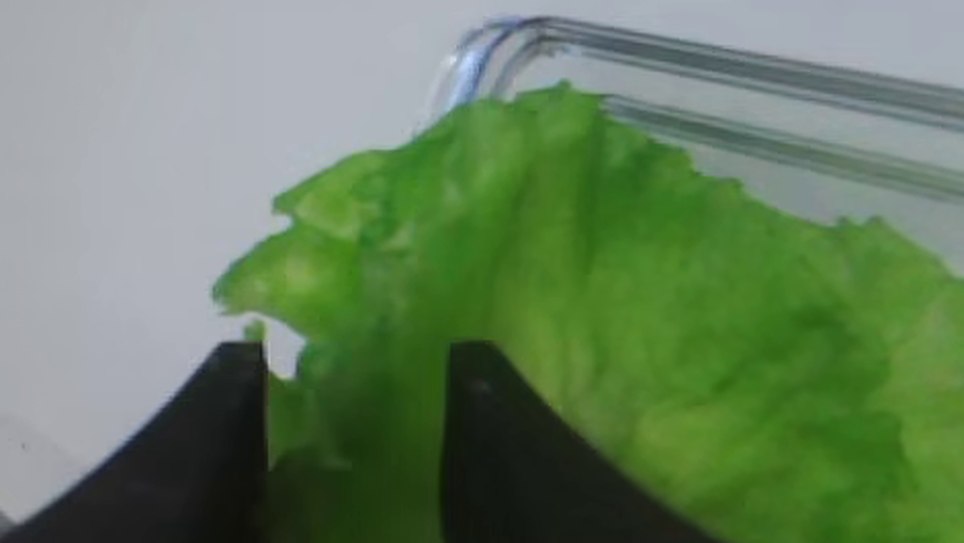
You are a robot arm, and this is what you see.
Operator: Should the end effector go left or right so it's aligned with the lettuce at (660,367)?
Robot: right
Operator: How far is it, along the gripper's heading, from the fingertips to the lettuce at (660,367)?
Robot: about 0.9in
